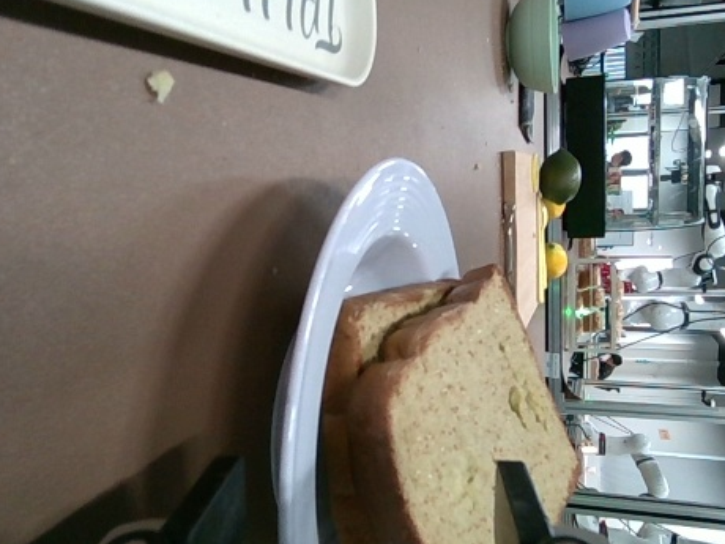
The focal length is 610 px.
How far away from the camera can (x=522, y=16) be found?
2.445 feet

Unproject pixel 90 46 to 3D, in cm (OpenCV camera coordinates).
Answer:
(-6.2, -5.2, 14.4)

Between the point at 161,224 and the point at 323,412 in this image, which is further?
the point at 323,412

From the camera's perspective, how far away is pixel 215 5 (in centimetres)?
18.3

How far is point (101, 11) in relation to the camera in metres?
0.135

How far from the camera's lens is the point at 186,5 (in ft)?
0.565

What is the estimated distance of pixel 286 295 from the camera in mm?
229

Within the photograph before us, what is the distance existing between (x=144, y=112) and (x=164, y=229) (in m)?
0.030

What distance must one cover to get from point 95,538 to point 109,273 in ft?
0.201

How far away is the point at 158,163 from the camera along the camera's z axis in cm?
16.5

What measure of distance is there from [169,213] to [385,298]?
9.4cm

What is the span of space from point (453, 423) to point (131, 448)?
110 millimetres

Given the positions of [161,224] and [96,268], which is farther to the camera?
[161,224]

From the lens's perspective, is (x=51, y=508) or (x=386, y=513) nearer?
(x=51, y=508)

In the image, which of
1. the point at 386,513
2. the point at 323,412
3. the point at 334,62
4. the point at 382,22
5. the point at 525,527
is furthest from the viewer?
the point at 382,22

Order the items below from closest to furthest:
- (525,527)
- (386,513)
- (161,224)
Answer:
(525,527) → (161,224) → (386,513)

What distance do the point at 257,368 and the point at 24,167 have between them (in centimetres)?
10.3

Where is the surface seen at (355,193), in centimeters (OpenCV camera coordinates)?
(-0.2, -2.6, 20.0)

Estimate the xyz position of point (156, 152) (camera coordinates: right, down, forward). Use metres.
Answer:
(-0.054, -0.031, 0.165)

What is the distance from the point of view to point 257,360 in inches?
8.27

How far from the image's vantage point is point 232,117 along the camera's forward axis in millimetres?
197

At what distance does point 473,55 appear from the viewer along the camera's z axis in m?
0.561

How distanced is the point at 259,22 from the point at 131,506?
0.153 m
